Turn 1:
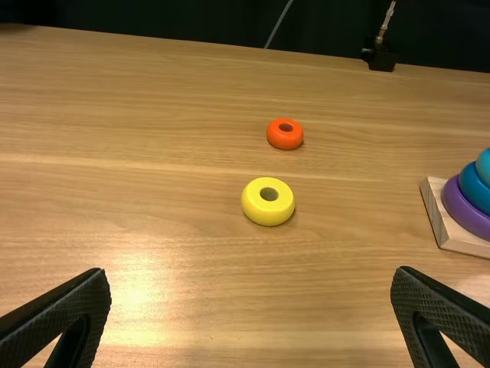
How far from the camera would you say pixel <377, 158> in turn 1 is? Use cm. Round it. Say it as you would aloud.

thirty-six centimetres

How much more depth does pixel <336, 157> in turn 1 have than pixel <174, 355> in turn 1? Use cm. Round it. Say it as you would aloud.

sixteen centimetres

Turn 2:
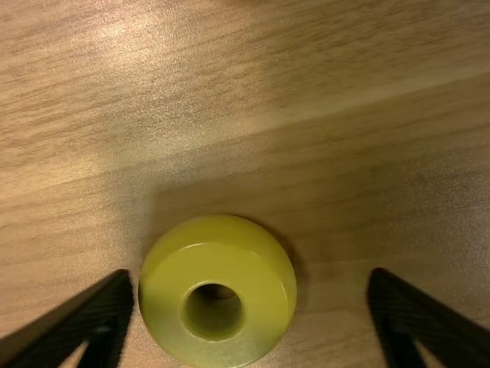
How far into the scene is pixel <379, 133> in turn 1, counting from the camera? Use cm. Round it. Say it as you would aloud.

thirty-nine centimetres

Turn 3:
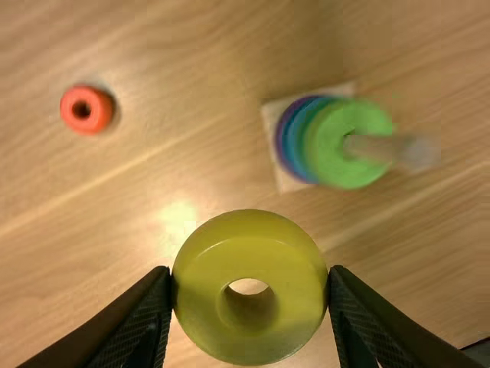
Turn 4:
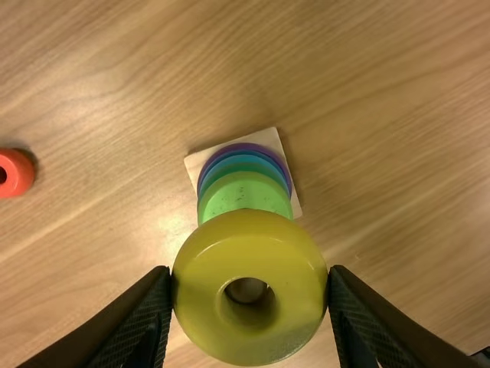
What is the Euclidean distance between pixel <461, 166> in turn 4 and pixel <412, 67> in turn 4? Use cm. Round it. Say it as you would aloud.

eleven centimetres

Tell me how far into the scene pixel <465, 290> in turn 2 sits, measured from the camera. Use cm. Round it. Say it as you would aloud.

ten centimetres

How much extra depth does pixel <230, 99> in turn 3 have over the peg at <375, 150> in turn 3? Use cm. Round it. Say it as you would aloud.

fifteen centimetres

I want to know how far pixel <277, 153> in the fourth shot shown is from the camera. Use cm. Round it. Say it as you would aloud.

twenty-six centimetres

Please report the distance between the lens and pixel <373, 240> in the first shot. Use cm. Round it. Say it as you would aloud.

twenty-seven centimetres

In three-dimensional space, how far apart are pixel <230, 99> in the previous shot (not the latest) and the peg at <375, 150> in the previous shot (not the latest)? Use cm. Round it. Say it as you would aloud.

eighteen centimetres

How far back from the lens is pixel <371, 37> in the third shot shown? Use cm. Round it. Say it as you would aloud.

twenty-eight centimetres

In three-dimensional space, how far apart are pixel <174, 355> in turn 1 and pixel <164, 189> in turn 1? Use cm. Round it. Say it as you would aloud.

fourteen centimetres

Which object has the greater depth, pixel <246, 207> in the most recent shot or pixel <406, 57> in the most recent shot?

pixel <406, 57> in the most recent shot

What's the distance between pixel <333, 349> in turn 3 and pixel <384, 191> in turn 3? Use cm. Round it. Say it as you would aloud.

nineteen centimetres

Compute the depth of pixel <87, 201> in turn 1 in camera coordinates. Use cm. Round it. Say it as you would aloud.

twenty-six centimetres

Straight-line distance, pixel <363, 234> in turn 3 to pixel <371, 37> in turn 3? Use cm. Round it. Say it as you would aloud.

nineteen centimetres

